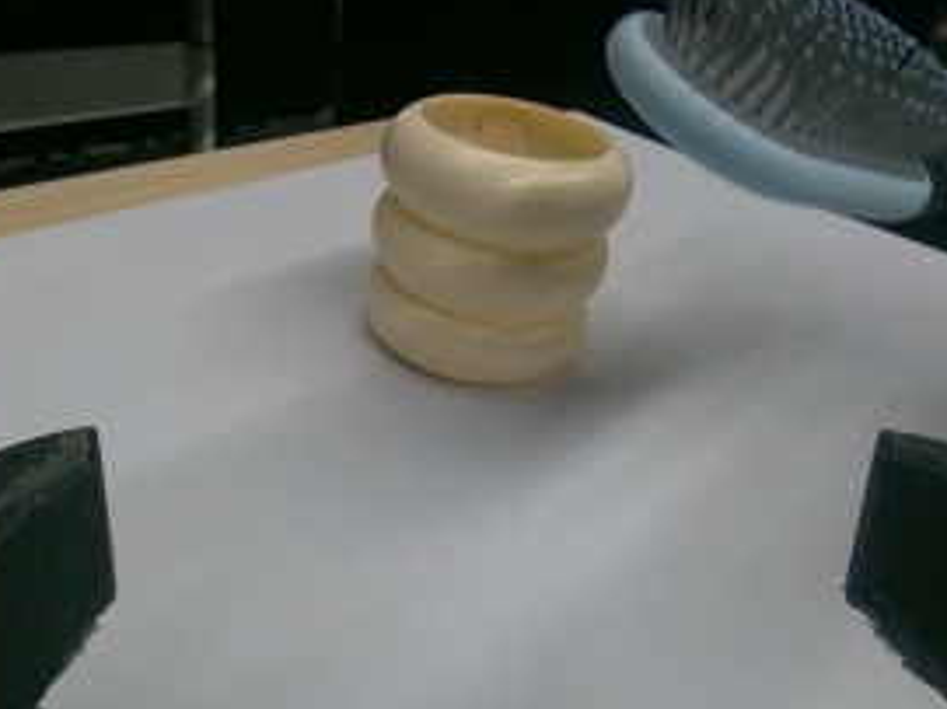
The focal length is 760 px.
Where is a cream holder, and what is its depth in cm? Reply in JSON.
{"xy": [501, 204], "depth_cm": 27.3}
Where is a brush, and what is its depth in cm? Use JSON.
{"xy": [840, 151], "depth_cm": 20.1}
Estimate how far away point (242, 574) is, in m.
0.232
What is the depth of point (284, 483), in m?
0.266
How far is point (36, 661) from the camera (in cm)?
7.2
